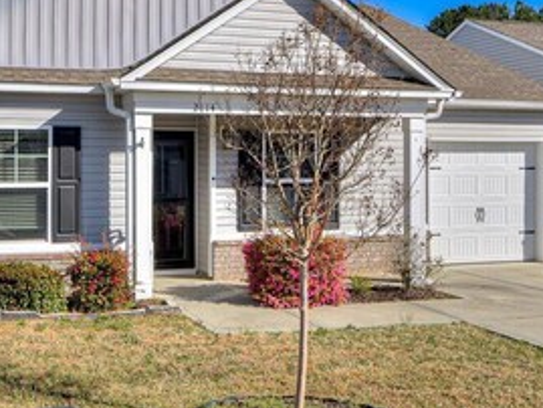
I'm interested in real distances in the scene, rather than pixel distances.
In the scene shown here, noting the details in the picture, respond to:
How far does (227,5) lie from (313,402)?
721 centimetres

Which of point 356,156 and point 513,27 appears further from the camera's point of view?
point 513,27

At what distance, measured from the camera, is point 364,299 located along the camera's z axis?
1021 centimetres

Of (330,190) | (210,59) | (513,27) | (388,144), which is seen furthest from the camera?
(513,27)

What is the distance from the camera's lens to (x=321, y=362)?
6901mm

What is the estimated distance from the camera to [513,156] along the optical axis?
14493 mm

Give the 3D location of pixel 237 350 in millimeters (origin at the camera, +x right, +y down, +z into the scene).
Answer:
(-346, 1423, 7305)

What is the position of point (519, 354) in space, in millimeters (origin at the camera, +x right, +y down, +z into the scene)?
(2377, 1447, 7468)

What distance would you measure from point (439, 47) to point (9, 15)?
32.0 ft

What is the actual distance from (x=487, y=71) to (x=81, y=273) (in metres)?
9.98

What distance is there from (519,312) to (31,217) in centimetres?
658

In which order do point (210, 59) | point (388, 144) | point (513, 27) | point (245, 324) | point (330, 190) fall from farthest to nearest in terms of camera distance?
1. point (513, 27)
2. point (388, 144)
3. point (210, 59)
4. point (245, 324)
5. point (330, 190)

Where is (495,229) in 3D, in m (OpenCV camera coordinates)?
(4.17, 0.46, 14.44)

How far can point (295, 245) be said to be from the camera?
5163 millimetres

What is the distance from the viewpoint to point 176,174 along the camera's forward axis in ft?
38.3

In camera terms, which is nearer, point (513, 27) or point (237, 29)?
point (237, 29)

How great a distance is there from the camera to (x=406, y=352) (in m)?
7.41

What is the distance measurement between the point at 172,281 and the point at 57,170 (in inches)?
94.3

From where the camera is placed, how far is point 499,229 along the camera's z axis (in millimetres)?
14475

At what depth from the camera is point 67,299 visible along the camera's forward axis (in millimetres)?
9173

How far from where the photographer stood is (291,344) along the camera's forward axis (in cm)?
762

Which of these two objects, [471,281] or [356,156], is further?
[471,281]

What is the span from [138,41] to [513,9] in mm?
41692
